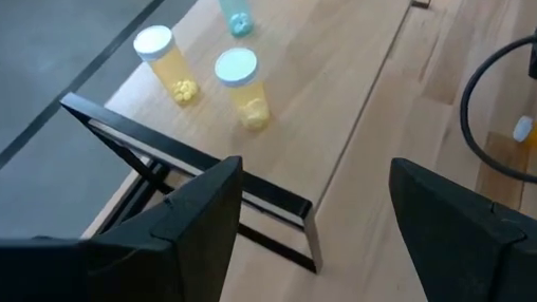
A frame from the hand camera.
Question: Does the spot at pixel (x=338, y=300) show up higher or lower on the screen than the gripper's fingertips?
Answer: lower

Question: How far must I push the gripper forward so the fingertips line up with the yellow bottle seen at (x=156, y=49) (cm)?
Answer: 12.9 centimetres

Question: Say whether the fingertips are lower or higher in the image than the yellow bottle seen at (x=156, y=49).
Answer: lower

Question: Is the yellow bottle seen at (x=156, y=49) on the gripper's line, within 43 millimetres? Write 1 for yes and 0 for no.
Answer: 0

